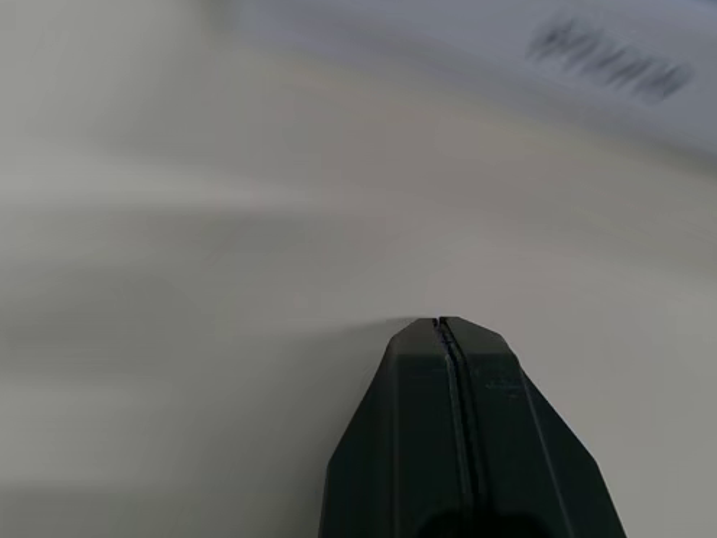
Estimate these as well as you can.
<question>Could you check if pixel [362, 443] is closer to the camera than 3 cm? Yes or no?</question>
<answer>No.</answer>
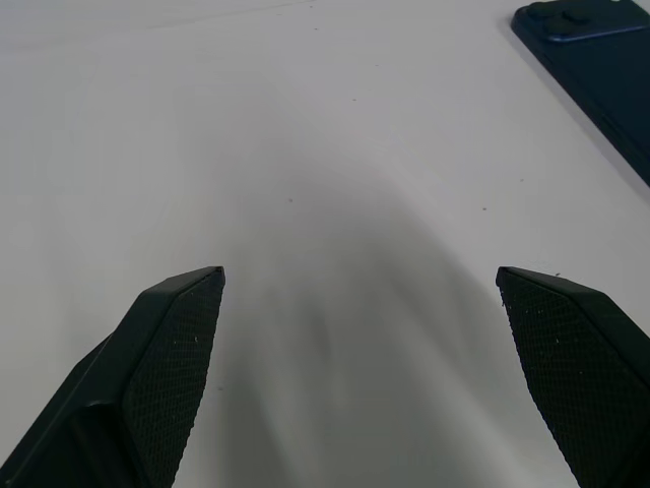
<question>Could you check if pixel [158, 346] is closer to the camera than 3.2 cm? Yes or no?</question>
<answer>No.</answer>
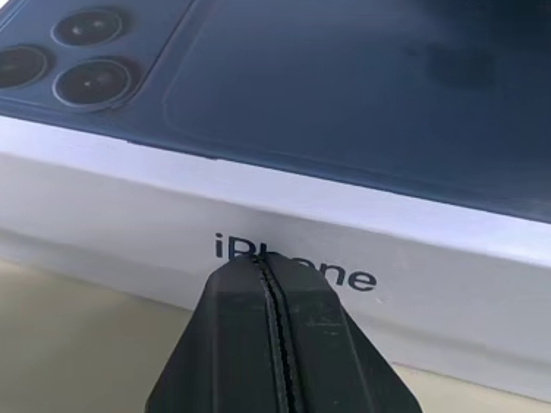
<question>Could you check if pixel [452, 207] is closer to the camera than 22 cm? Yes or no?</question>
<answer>Yes.</answer>
